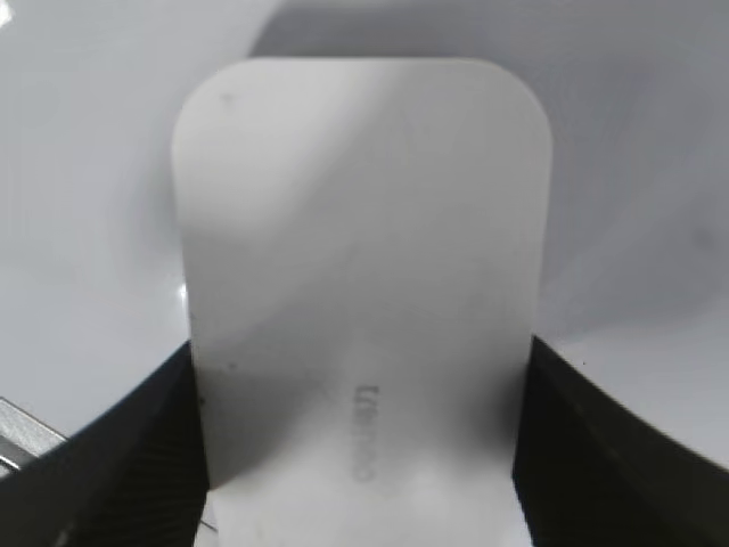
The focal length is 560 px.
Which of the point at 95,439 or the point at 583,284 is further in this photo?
the point at 583,284

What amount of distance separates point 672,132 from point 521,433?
7.3cm

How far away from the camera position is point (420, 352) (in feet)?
0.33

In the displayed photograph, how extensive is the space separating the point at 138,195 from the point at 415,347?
79 mm

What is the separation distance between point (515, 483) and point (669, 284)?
6.5cm

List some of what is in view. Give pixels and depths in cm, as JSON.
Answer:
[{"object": "eraser", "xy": [365, 286], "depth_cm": 9.6}]

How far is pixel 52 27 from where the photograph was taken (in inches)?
4.78

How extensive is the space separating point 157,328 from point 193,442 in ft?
0.19

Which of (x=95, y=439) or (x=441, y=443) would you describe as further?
(x=441, y=443)

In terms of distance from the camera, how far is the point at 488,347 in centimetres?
10.0

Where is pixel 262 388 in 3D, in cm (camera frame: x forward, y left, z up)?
(10.2, 1.9, -2.5)

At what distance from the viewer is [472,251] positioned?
0.09 m

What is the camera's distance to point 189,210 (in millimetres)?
92

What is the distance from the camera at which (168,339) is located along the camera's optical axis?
150 mm

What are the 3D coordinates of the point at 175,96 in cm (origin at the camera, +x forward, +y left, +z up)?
(12.4, 4.2, 3.5)

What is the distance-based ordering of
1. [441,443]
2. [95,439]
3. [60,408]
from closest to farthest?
1. [95,439]
2. [441,443]
3. [60,408]

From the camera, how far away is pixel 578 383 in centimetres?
9.5

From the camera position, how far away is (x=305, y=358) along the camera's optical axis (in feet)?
0.33
